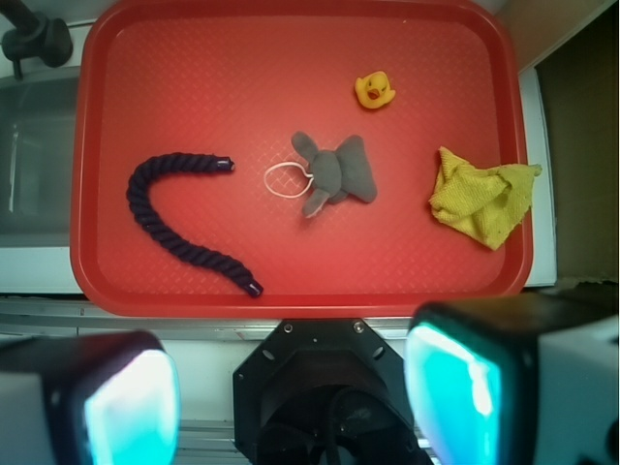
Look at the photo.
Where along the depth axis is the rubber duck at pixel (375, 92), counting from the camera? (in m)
0.286 m
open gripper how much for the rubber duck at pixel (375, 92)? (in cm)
3.3 cm
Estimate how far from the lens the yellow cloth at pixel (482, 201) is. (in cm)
27.5 cm
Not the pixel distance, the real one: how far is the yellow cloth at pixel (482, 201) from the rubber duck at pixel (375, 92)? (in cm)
13.7 cm
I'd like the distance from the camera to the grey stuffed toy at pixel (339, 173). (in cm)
27.1 cm
